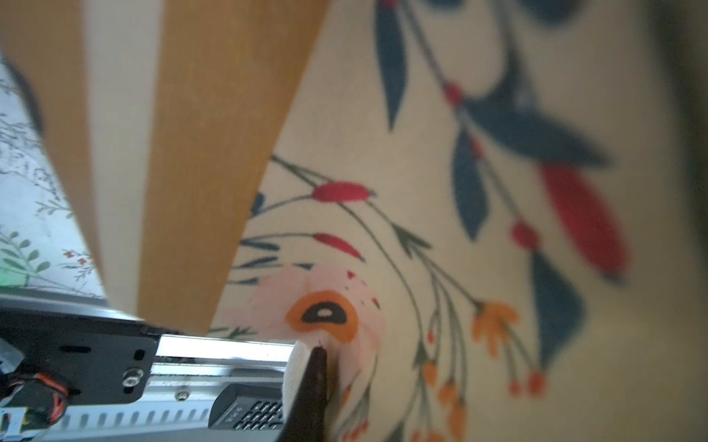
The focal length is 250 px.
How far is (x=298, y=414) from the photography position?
0.207ft

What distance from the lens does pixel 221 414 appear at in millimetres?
214

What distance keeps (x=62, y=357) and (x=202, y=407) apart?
116mm

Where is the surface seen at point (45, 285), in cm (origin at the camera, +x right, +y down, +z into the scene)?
(-16.9, 3.6, 14.3)

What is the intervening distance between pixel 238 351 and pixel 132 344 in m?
0.074

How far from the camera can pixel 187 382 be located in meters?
0.205

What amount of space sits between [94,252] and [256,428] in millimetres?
224

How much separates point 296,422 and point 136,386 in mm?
199

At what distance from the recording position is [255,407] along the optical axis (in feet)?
0.724

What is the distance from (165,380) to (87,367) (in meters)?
0.053

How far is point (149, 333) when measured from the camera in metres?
0.173

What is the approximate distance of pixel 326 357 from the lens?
8.5 centimetres

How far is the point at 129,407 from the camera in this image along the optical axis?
198mm

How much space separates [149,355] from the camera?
177 millimetres

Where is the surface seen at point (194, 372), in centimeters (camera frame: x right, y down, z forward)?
(-11.7, 11.8, 20.4)

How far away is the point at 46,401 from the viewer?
163 mm

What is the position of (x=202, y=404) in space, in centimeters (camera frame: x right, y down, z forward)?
(-12.0, 15.7, 22.2)
